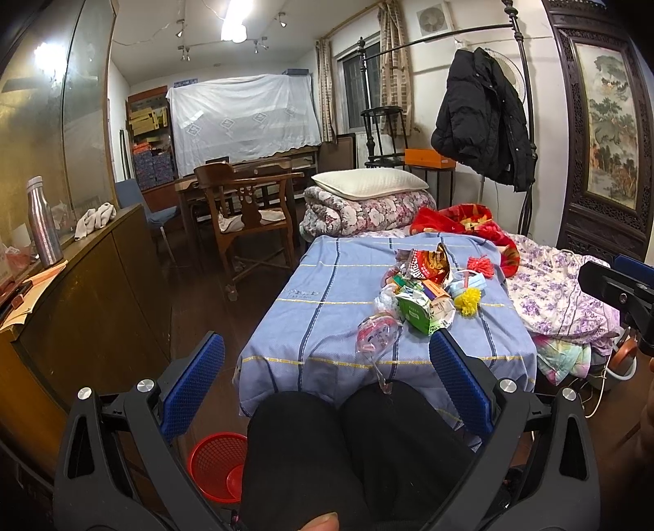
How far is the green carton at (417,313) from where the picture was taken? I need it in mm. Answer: Roughly 368 mm from the viewpoint.
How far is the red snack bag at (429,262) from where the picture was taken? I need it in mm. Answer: Roughly 413 mm from the viewpoint.
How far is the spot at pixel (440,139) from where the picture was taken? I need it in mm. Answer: Roughly 987 mm from the viewpoint.
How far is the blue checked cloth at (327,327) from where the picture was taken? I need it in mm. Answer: Roughly 419 mm from the viewpoint.
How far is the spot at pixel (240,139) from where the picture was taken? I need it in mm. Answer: Roughly 2791 mm from the viewpoint.
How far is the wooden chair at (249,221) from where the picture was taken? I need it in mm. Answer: Roughly 1254 mm from the viewpoint.
